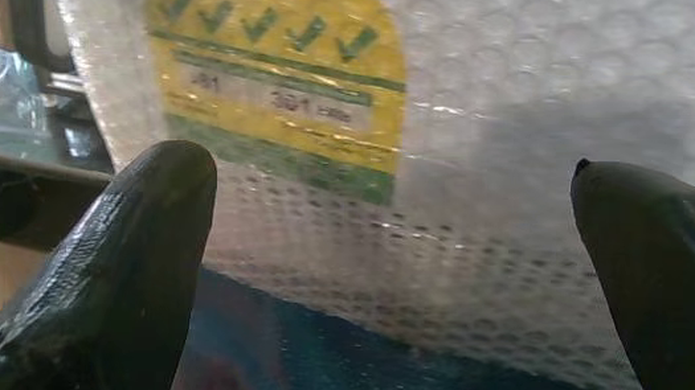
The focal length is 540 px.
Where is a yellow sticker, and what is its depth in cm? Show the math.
Pixel: (278, 52)
Edges: (148, 2), (405, 88)
Apparent span = sqrt((405 - 148)^2 + (88 - 2)^2) = 271 px
Physical span: about 8.0 cm
Distance = focal length * physical span / apparent span = 540 * 8.0 / 271 = 15.9 cm
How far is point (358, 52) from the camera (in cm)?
14.3
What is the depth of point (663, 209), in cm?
7.4
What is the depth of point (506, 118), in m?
0.13
